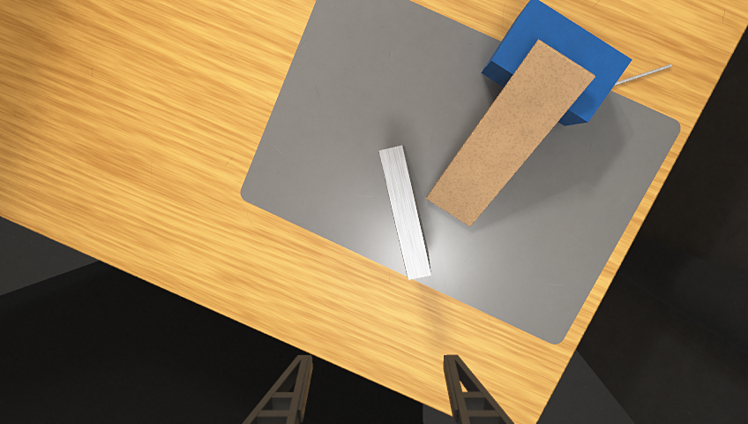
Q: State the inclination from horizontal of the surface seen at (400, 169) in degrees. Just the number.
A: 0
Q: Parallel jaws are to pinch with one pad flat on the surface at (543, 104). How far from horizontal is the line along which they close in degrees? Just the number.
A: 64
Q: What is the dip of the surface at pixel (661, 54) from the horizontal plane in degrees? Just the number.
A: 0
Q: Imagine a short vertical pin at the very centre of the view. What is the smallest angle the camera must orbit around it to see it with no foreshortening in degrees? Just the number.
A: 80
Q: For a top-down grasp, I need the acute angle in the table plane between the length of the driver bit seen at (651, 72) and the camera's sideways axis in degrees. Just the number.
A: 18
